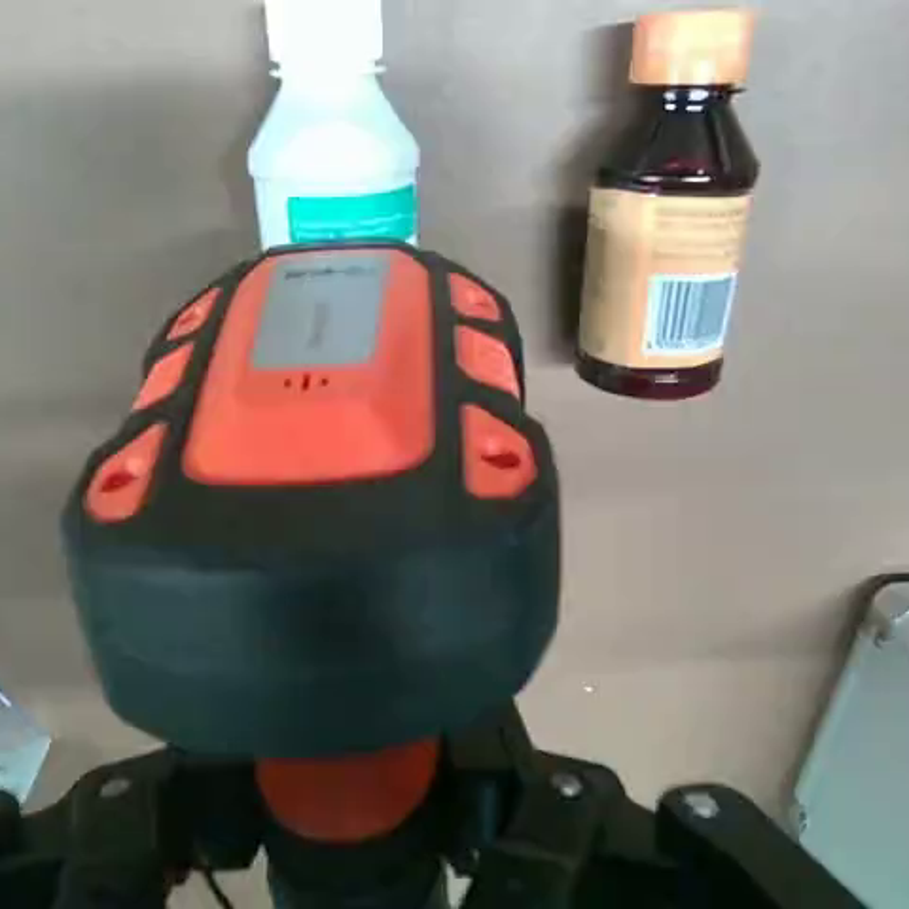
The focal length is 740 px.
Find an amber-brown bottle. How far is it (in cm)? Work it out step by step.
Pixel: (680, 171)
Endpoints: (594, 185), (747, 214)
Size in the image = √((747 − 594)² + (214 − 185)²) = 156 px
Actual size ≈ 4.0 cm
Depth = focal length × actual size ÷ size in the image = 740 × 4.0 ÷ 156 = 19.0 cm
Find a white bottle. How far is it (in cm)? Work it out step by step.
Pixel: (332, 152)
Endpoints: (264, 124), (402, 124)
Size in the image = 402 − 264 = 138 px
Actual size ≈ 3.5 cm
Depth = focal length × actual size ÷ size in the image = 740 × 3.5 ÷ 138 = 18.8 cm
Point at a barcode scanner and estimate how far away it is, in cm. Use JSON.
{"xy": [305, 601], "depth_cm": 7.2}
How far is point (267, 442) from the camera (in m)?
0.087
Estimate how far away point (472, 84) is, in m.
0.207
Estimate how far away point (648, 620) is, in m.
0.313
